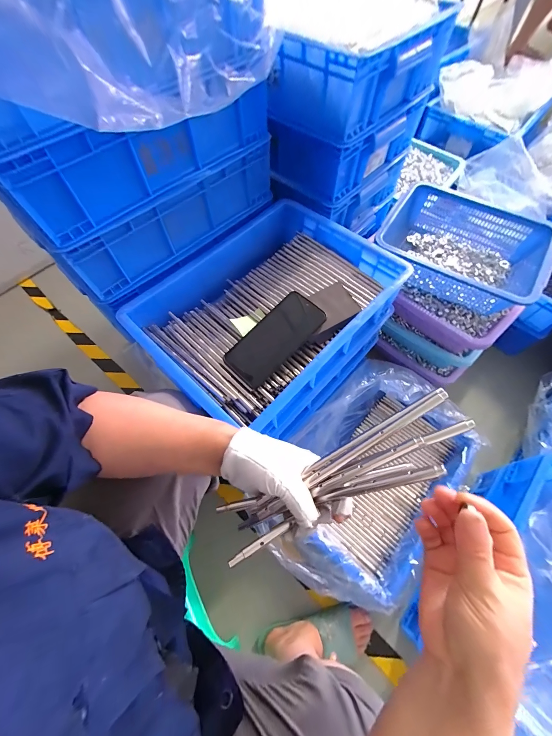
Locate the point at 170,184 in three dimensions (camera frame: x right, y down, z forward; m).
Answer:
(-0.157, -0.273, 0.418)

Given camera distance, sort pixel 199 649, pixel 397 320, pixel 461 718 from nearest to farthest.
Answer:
1. pixel 461 718
2. pixel 199 649
3. pixel 397 320

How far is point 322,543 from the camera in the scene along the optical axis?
0.553 metres

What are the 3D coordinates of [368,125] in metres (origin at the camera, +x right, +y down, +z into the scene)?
(0.161, -0.422, 0.489)

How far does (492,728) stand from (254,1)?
2.338ft

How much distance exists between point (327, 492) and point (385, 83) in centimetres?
60.4

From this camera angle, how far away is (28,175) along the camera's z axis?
30.1 cm

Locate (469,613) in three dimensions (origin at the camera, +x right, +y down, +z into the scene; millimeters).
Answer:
(125, 159, 182)

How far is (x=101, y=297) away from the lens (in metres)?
0.455

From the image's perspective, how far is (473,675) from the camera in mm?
173

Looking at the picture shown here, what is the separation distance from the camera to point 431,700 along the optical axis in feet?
0.600

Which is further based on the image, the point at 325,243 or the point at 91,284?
the point at 325,243

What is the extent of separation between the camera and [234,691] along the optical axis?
29.5 cm

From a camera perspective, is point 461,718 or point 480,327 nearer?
point 461,718

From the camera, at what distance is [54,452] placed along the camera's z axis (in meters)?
0.229

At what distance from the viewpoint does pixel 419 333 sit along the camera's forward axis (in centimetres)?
70.3

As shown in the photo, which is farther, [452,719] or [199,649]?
[199,649]

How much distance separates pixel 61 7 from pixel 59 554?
1.359 feet

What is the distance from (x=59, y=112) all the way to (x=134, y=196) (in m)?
0.149

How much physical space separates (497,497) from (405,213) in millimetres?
653

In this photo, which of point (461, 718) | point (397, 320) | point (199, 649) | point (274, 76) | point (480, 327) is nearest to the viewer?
point (461, 718)

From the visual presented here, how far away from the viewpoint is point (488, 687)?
16.7 cm

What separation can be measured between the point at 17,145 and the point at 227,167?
287mm
